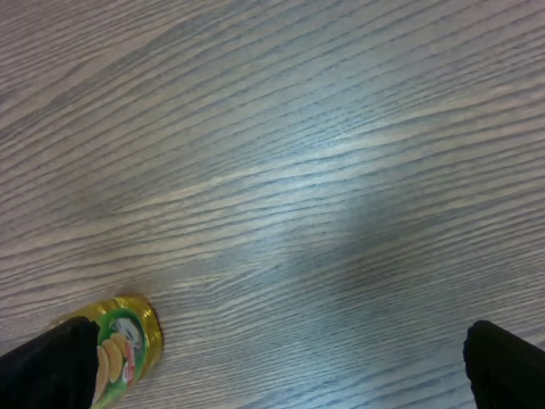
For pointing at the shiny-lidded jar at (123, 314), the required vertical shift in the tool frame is down.
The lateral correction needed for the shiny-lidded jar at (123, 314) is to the left.
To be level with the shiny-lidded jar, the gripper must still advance 0.129 meters.
